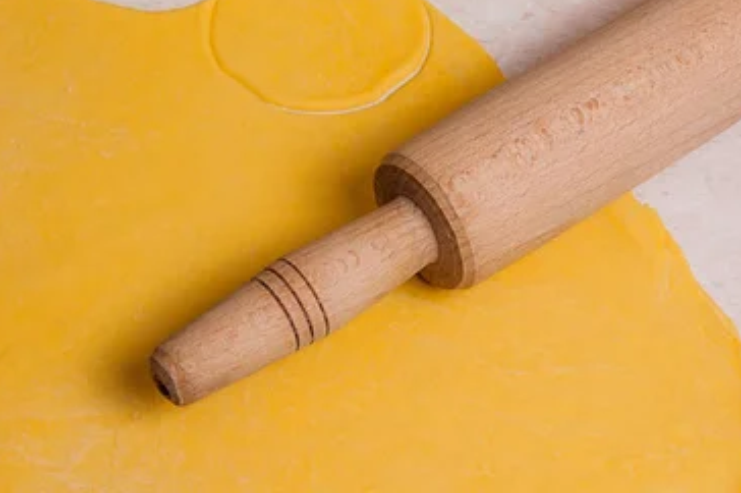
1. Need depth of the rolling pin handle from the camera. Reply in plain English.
Approximately 62.5 cm.
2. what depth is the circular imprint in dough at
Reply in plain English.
I'd say 73.5 cm.
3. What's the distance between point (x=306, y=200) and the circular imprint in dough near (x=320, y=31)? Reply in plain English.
I'd say 7.3 cm.
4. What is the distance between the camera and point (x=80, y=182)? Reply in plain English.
I'd estimate 69.0 cm.
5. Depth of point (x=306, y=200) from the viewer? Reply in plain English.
69.0 cm, roughly.
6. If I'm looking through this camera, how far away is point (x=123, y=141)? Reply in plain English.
The depth is 70.0 cm.
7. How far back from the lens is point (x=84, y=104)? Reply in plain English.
It's about 71.0 cm away.
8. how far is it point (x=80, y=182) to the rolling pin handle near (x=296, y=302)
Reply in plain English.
10.3 cm or so.
